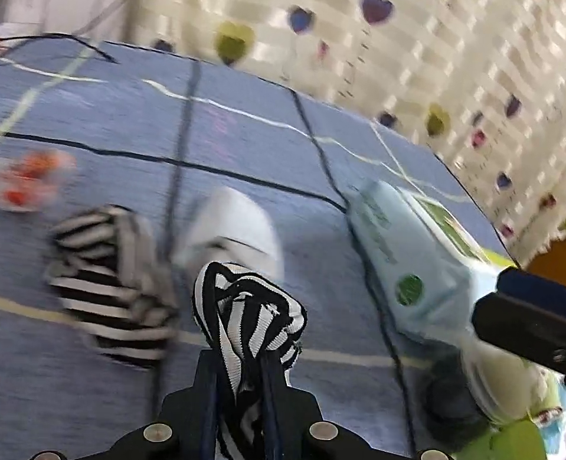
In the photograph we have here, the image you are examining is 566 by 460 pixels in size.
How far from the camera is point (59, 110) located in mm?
282

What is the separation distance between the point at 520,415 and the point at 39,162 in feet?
1.148

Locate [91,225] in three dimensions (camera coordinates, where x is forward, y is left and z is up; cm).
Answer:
(16.3, 9.5, 0.4)

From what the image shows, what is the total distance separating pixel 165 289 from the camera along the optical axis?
0.593ft

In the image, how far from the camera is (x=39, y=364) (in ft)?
0.443

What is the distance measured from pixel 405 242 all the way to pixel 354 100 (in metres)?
0.511

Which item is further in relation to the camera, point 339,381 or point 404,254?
point 404,254

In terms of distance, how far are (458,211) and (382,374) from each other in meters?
0.382

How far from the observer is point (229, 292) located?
122 millimetres

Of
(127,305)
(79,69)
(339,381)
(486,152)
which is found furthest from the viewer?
(486,152)

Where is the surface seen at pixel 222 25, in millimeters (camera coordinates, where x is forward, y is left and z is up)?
(515, 86, 333)

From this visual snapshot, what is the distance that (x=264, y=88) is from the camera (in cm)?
52.5

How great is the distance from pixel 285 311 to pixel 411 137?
757mm

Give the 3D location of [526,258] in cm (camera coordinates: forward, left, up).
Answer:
(96.7, -77.8, -6.4)

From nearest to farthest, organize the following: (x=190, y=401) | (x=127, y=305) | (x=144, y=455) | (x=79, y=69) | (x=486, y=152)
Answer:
(x=144, y=455) < (x=190, y=401) < (x=127, y=305) < (x=79, y=69) < (x=486, y=152)

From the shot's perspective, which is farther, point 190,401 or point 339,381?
point 339,381

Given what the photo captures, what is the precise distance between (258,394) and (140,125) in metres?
0.290

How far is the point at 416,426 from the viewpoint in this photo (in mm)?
207

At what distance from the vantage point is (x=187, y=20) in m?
0.503

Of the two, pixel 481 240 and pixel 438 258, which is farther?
pixel 481 240

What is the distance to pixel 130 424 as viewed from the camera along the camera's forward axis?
137 millimetres

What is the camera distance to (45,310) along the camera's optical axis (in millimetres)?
156

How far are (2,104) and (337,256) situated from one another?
0.341m
